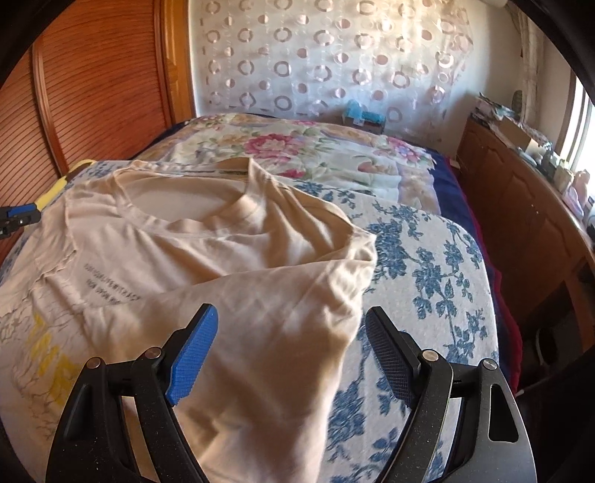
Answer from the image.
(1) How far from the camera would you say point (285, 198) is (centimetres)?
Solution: 20.2 centimetres
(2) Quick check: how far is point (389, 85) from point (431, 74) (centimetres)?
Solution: 37.6 centimetres
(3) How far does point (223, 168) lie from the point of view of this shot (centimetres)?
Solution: 24.3 centimetres
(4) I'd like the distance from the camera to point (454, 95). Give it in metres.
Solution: 1.157 metres
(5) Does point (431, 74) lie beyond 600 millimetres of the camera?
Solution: yes
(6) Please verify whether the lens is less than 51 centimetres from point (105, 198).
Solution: yes
